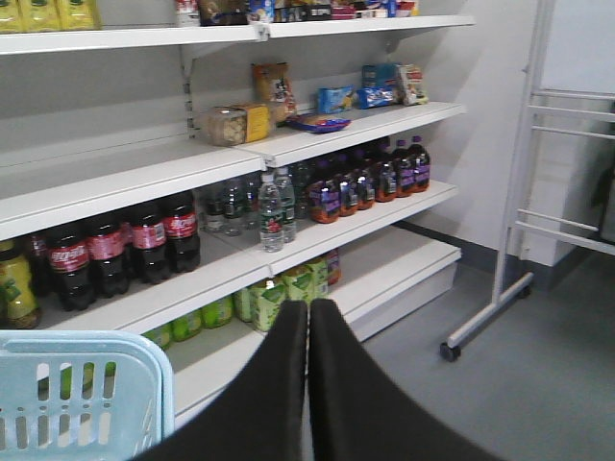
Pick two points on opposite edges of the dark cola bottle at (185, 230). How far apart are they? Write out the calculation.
Real size: about 7.6 cm
Edges: (166, 233), (197, 229)
Size in the image = sqrt((197 - 166)^2 + (233 - 229)^2) = 31 px
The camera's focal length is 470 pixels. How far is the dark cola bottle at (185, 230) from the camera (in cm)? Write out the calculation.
Depth = focal length * real size / size in the image = 470 * 7.6 / 31 = 115.2 cm
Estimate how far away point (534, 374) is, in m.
1.444
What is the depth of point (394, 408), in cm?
7.2
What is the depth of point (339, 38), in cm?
168.4
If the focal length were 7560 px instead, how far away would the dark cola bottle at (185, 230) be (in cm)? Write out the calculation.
Depth = focal length * real size / size in the image = 7560 * 7.6 / 31 = 1853.4 cm
